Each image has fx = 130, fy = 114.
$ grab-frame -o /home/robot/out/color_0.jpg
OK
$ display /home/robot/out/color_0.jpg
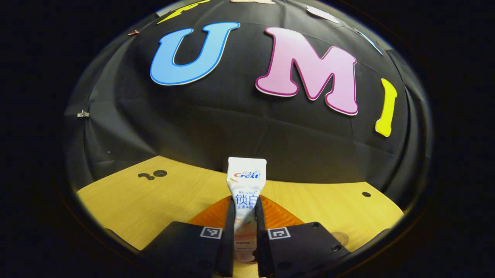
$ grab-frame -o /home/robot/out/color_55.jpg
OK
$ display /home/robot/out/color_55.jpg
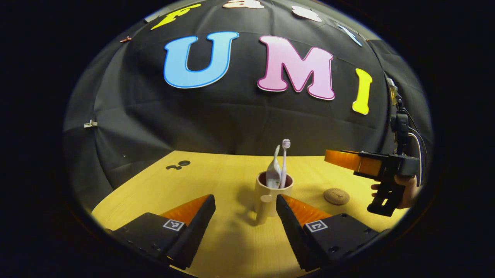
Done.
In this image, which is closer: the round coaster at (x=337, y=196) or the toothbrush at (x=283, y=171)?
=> the toothbrush
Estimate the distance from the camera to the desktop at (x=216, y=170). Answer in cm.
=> 40.7 cm
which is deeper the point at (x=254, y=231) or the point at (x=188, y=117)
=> the point at (x=188, y=117)
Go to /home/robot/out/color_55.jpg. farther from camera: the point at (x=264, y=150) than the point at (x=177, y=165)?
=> yes
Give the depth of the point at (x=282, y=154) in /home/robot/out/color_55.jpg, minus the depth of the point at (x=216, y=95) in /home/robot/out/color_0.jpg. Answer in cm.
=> 24.3 cm
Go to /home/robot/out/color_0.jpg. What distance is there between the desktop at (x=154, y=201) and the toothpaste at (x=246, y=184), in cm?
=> 25.7 cm
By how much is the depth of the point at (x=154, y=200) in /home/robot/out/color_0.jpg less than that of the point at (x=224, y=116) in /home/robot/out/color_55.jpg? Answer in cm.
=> 26.7 cm
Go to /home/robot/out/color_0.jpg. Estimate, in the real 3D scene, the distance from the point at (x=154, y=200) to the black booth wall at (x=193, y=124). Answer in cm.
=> 27.9 cm
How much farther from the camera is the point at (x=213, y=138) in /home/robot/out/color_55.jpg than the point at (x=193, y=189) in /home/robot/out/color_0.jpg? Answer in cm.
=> 22.7 cm
